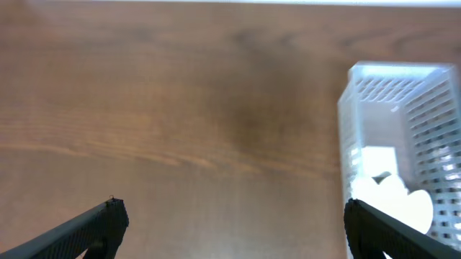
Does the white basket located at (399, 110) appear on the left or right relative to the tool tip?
Right
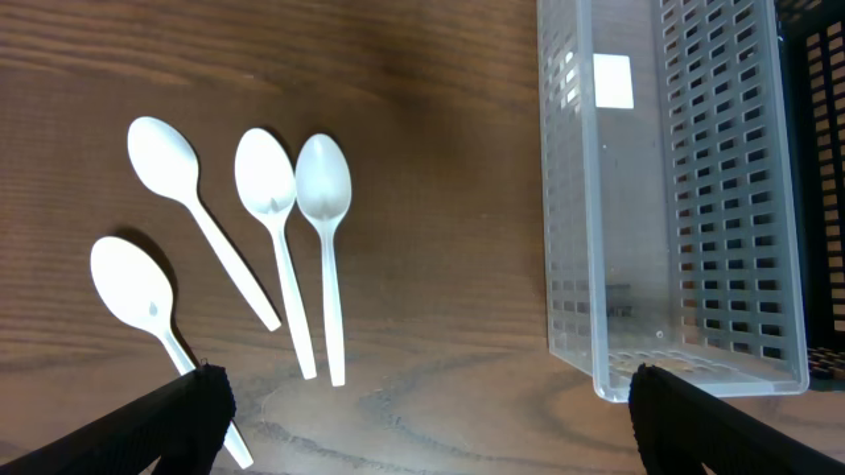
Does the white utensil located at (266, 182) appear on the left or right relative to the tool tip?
Left
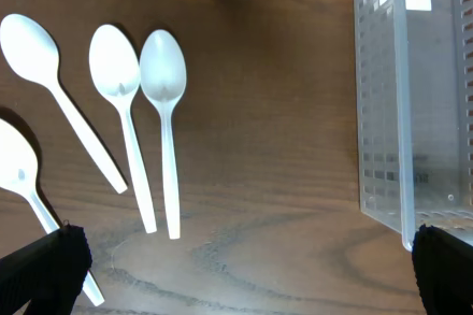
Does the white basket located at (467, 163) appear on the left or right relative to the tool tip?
Right
